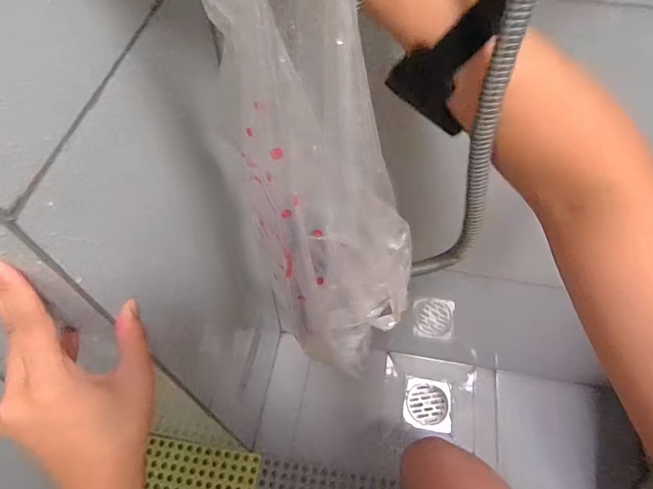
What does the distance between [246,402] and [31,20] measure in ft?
2.607

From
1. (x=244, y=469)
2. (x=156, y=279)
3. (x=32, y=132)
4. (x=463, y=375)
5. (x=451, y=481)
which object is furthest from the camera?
(x=463, y=375)

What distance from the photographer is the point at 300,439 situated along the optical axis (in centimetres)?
86.9

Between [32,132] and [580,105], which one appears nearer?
[32,132]

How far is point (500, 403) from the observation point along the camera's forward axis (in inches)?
36.18

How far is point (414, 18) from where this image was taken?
255mm

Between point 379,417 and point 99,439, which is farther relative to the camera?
point 379,417

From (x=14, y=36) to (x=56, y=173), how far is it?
64mm

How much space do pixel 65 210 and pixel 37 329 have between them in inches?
2.78

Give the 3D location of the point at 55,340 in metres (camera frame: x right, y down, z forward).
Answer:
(-0.154, 0.055, 0.260)

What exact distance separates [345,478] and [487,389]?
34.6 centimetres

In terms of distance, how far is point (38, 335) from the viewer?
255mm

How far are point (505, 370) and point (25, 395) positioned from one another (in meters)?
0.899

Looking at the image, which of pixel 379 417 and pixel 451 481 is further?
pixel 379 417

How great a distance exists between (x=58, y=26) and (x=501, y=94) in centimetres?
22.7

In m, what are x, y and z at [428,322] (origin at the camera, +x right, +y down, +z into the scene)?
(0.238, 0.180, 1.020)

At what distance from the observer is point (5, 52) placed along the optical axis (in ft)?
0.625

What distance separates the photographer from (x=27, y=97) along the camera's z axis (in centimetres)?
20.5

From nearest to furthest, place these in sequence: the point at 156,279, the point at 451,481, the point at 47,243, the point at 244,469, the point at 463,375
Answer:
the point at 47,243 < the point at 156,279 < the point at 451,481 < the point at 244,469 < the point at 463,375

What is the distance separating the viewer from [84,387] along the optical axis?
0.864 ft

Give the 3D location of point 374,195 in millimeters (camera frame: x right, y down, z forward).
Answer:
(23, -23, 208)

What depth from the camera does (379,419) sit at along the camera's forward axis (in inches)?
35.53

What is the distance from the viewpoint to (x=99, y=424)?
26.6 cm
